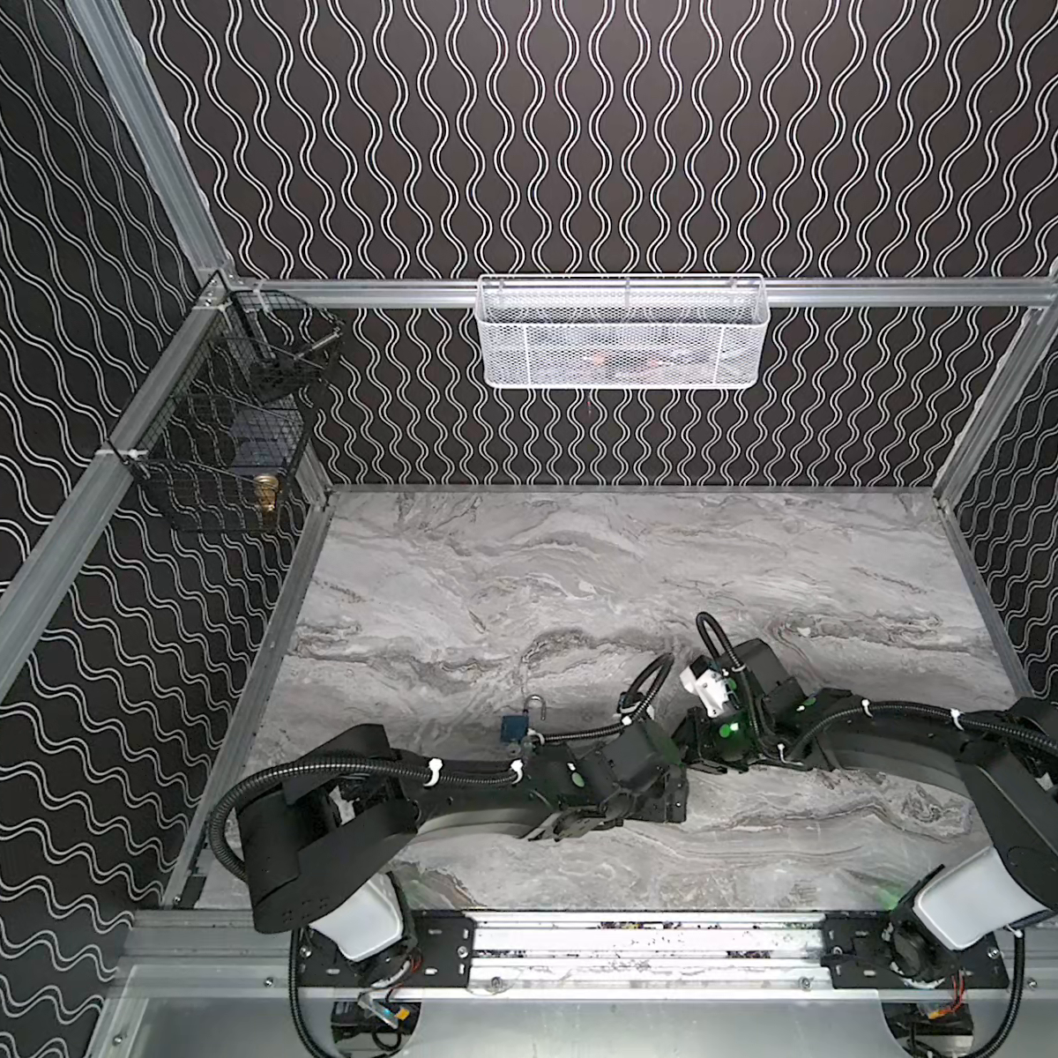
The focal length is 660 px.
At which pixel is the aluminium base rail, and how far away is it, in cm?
(510, 957), 76.8 cm
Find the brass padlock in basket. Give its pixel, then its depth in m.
(266, 484), 0.826 m
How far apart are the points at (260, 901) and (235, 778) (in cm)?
55.8
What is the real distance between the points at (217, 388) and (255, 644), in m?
0.401
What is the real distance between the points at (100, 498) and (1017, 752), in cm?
88.0
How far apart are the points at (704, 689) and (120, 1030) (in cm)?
75.3
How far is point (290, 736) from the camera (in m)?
0.927
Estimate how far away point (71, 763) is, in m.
0.688
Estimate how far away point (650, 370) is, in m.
0.912
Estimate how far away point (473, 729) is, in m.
0.933
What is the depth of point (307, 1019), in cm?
71.7
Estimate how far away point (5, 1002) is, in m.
0.603
